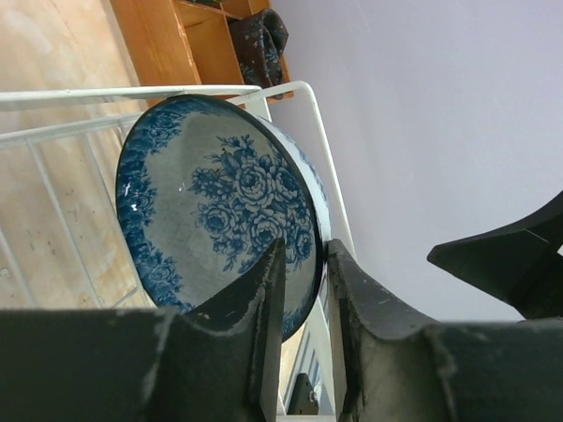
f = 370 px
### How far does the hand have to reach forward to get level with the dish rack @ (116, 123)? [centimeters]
11.8

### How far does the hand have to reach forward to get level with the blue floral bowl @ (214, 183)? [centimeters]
3.7

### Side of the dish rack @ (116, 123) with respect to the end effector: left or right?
left

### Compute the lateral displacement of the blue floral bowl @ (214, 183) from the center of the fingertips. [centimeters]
left by 4.4

